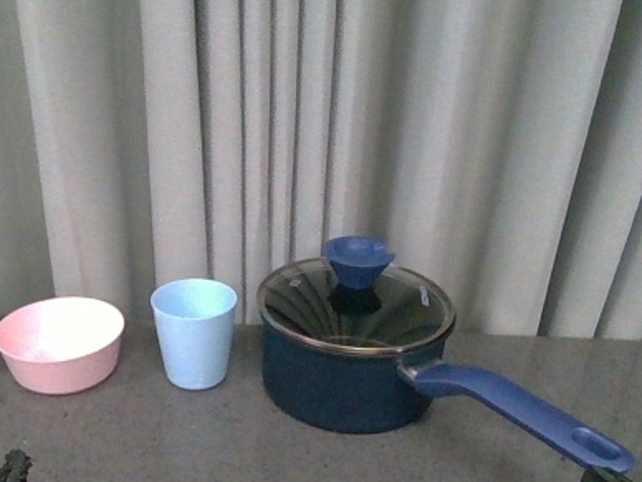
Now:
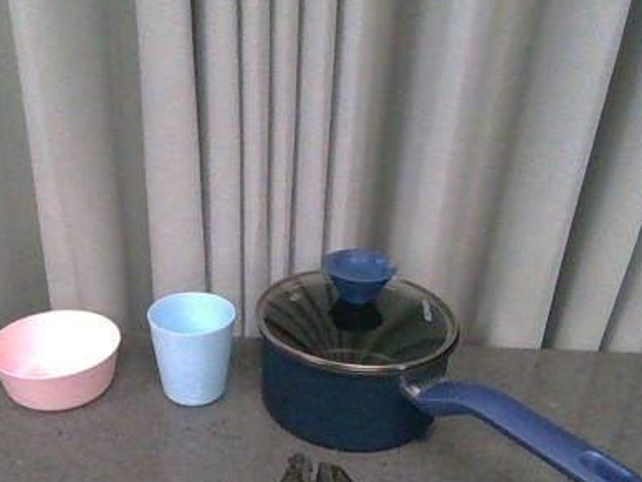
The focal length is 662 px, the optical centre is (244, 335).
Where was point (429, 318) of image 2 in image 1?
[426, 304]
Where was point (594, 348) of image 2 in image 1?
[589, 335]
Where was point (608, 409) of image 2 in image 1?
[602, 394]
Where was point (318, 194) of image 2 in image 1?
[318, 183]
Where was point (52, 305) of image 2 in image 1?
[56, 291]
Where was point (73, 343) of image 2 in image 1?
[78, 329]
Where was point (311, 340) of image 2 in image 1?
[311, 325]
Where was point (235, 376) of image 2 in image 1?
[237, 361]
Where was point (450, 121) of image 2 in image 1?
[448, 111]
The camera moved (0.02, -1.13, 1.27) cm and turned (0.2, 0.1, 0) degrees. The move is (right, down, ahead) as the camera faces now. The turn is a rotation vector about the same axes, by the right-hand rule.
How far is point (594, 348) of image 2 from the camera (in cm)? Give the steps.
Same point in image 1: (589, 335)
Lens distortion: small
Without the rotation = (589, 335) rotated by (-0.2, -0.1, 0) degrees = (588, 337)
Disparity in y = 337 - 348 = -11 px
Pixels from centre = 337 - 335 = 2 px
Depth = (focal length * move down - pixels from centre * move ahead) / disparity = (662 * (-1.13) - 2 * 1.27) / (-11) = (-748.06 - 2.54) / (-11) = -750.6 / (-11) = 68.2 cm
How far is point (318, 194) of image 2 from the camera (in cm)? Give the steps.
Same point in image 1: (318, 183)
Lens distortion: small
Without the rotation = (318, 183) rotated by (-0.2, -0.1, 0) degrees = (317, 185)
Disparity in y = 185 - 194 = -9 px, too small to triangulate
Estimated depth: about 61.8 cm
